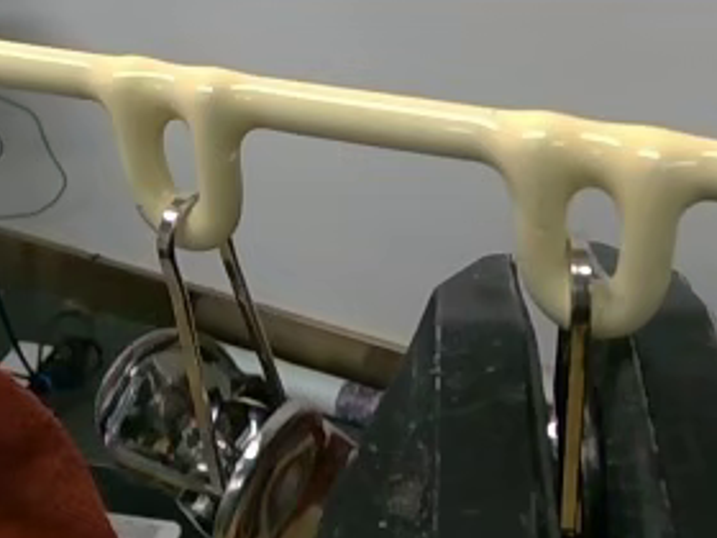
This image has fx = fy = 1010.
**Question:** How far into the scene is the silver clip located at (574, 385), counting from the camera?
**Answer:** Estimated at 8.0 cm.

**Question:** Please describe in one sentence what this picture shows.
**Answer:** A cream-coloured rail with shiny metal clips hanging from its loops crosses the view, while dark gripper fingers surround the clip on the right.

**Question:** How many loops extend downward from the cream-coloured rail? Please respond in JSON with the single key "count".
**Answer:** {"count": 2}

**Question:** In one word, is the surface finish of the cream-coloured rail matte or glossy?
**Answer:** Glossy

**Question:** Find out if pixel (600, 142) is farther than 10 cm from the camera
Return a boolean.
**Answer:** False

